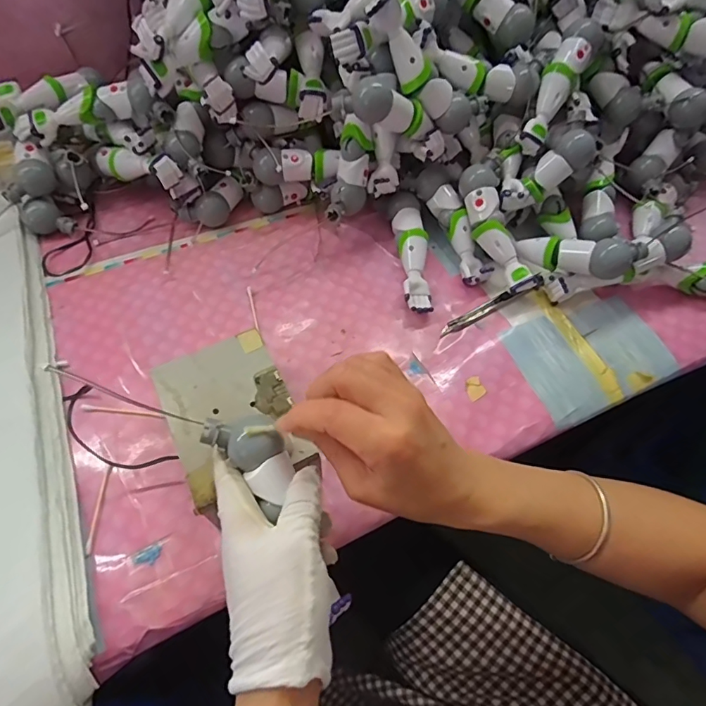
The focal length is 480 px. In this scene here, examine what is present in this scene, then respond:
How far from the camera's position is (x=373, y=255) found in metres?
0.525

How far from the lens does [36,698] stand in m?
0.297

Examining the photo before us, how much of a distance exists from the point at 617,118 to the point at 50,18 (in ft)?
2.056

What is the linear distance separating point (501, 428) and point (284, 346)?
21.1cm

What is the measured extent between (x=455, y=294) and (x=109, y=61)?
49.9 cm

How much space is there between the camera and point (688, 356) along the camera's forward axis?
470mm

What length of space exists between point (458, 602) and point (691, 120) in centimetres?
52.8

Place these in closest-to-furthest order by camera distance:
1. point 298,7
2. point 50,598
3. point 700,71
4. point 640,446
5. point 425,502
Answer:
point 425,502
point 50,598
point 298,7
point 700,71
point 640,446

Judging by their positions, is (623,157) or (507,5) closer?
(507,5)

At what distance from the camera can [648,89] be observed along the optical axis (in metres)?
0.513

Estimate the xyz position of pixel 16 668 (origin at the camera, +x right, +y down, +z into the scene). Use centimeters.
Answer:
(-21.4, 20.1, 30.1)

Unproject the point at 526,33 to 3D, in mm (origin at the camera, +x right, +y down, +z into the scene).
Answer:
(173, -318, 490)

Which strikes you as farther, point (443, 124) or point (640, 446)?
point (640, 446)

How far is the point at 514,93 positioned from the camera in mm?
482

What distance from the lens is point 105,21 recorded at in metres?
0.555

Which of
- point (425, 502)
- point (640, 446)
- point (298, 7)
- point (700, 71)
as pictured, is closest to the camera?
point (425, 502)

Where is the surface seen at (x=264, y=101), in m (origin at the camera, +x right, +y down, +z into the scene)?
(-0.089, -0.251, 0.488)

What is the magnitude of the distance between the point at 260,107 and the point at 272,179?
0.069 meters

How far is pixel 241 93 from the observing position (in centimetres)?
47.6

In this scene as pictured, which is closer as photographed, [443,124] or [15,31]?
[443,124]

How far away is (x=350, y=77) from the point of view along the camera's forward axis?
0.455 m

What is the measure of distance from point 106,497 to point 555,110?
1.746ft

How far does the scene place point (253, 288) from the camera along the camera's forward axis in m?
0.495
